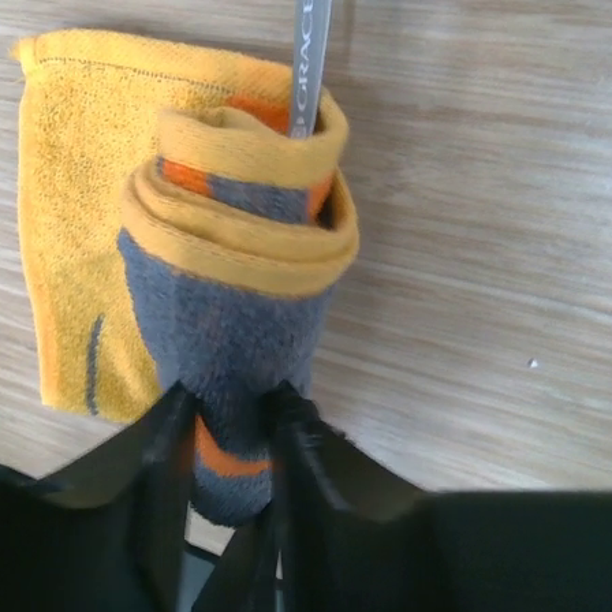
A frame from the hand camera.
- fingertips to the patterned towel at <239, 273> under 2.6 cm?
= no
